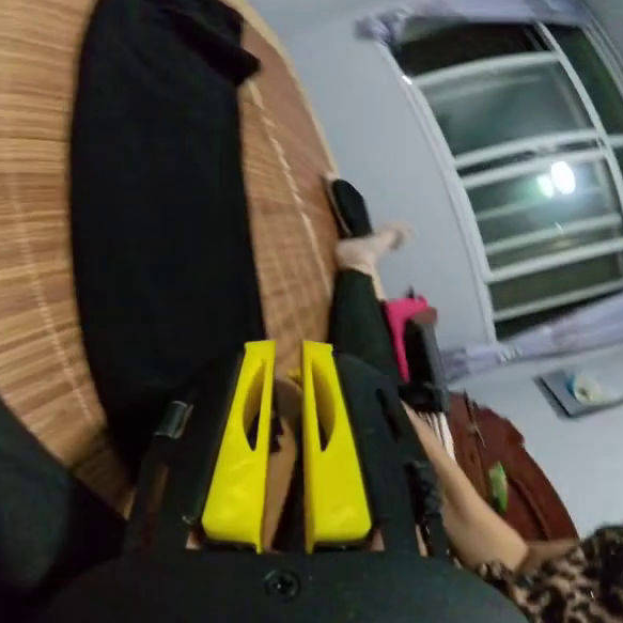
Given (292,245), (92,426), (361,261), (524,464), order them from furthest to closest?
1. (524,464)
2. (361,261)
3. (292,245)
4. (92,426)

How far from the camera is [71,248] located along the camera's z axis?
0.203 meters

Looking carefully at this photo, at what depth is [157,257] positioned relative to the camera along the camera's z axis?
292mm

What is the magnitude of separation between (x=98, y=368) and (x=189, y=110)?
1.362ft

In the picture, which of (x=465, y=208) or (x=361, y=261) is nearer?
(x=361, y=261)

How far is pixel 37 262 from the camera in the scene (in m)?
0.173

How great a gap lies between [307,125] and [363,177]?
1201mm

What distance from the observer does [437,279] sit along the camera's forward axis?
244.2 cm

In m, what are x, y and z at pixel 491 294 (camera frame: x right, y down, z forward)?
(1.617, -0.191, 2.482)

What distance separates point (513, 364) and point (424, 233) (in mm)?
1415

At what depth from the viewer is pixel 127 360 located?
0.739 feet

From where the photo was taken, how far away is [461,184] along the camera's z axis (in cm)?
227.4

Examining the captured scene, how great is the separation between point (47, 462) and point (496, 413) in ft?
8.001

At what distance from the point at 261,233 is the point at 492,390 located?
2.619m

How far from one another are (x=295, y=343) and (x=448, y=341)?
7.614 feet

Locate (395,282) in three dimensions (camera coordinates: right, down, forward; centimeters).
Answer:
(71.1, -25.1, 250.7)

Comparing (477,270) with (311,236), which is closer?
(311,236)

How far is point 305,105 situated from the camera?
1436mm

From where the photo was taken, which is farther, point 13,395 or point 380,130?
point 380,130

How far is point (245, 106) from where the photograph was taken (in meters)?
0.659

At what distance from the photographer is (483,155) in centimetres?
223.1

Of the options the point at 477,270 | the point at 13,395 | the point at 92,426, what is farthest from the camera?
the point at 477,270

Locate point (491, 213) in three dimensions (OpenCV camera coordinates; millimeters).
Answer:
(1581, -893, 2366)
